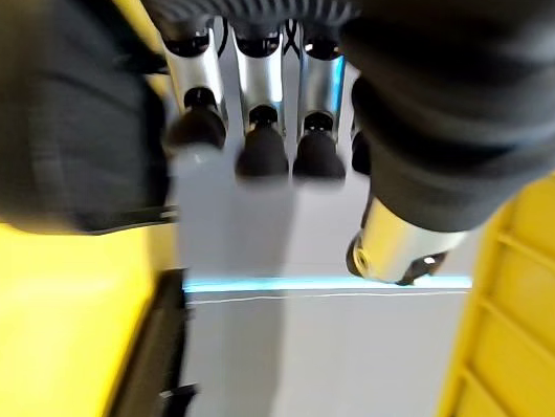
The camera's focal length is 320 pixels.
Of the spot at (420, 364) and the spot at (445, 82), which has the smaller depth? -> the spot at (445, 82)
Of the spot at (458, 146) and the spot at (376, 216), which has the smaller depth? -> the spot at (458, 146)
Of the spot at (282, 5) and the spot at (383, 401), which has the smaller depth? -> the spot at (282, 5)
